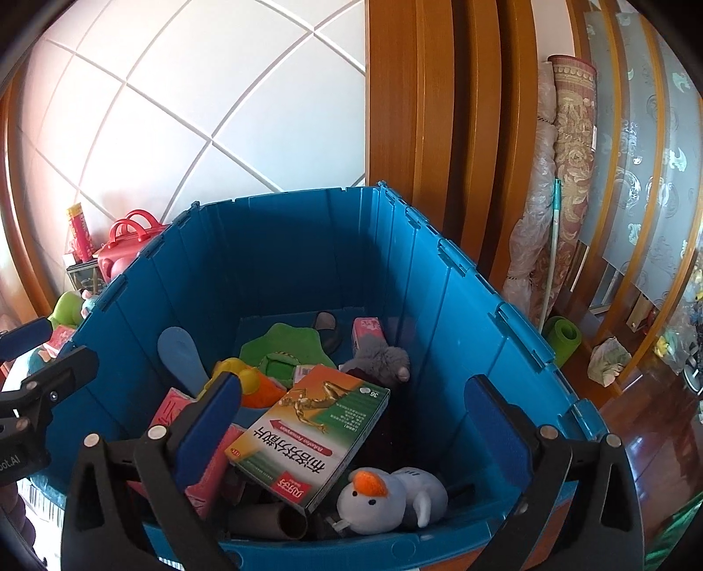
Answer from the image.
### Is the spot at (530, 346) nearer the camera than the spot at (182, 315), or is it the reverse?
Comparing the spot at (530, 346) with the spot at (182, 315), the nearer to the camera is the spot at (530, 346).

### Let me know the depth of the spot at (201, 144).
The spot at (201, 144) has a depth from the camera of 600 millimeters.

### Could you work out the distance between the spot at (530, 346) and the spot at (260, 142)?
The spot at (260, 142) lies at a distance from the spot at (530, 346) of about 767 millimeters.

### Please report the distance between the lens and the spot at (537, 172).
The distance from the camera to the spot at (537, 172) comes out to 625 millimeters.

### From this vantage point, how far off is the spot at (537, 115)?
From the lens, the spot at (537, 115) is about 504 millimeters away.

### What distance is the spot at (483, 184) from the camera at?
The range from the camera to the spot at (483, 184) is 630 millimeters.

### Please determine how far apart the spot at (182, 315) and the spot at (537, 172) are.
The estimated distance from the spot at (537, 172) to the spot at (182, 315) is 979 millimeters.

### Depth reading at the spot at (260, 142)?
The photo places the spot at (260, 142) at a depth of 634 millimeters.

